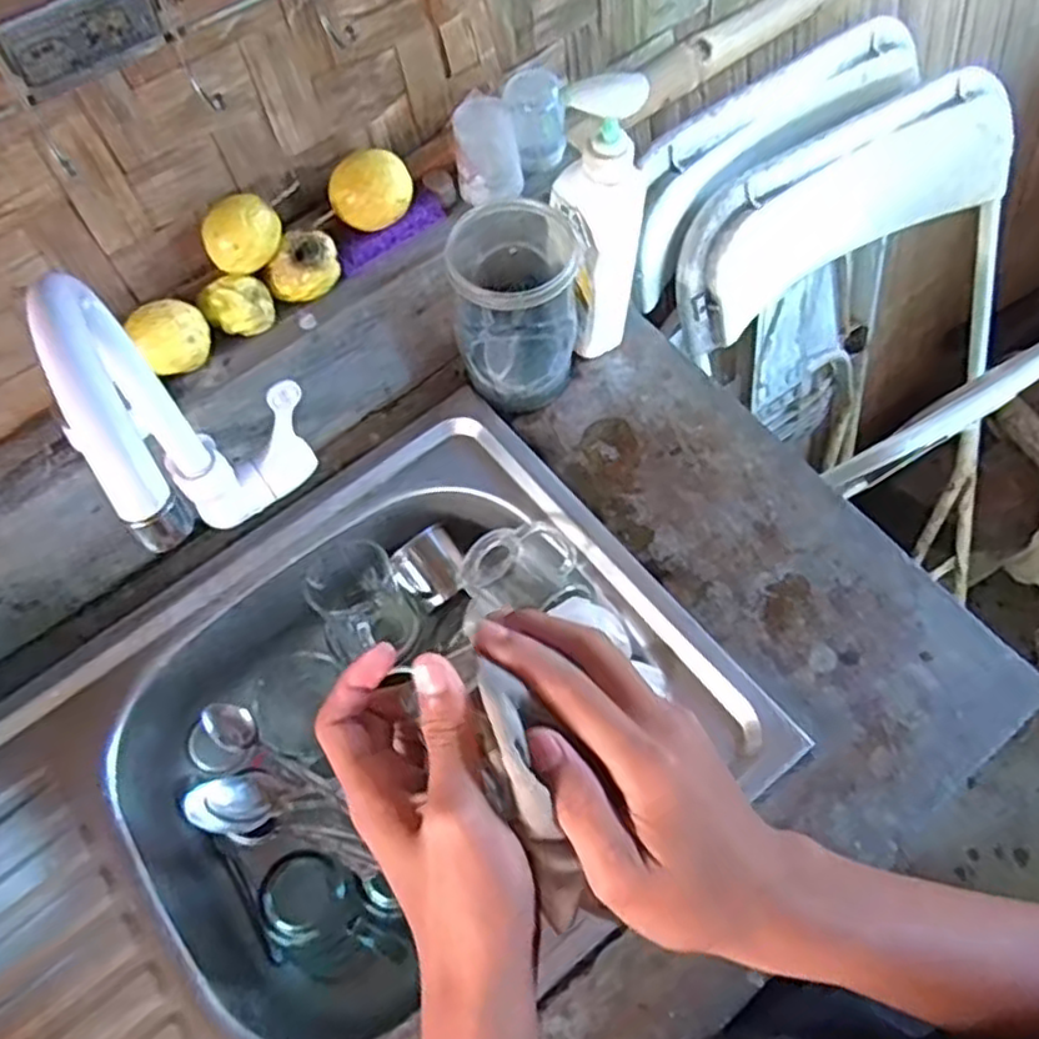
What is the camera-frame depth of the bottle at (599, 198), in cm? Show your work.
Edges: (618, 72), (583, 358)
Real size parallel to the image plane ≈ 22.6 cm
Size in the image = √((618 - 583)² + (358 - 72)²) = 288 px
Focal length ≈ 810 px
Distance = focal length · real size / size in the image = 810 · 22.6 / 288 = 63.6 cm
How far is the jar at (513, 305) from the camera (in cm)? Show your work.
Edges: (503, 200), (535, 411)
Real size parallel to the image plane ≈ 17.4 cm
Size in the image = √((535 - 503)² + (411 - 200)²) = 213 px
Distance = focal length · real size / size in the image = 810 · 17.4 / 213 = 66.2 cm
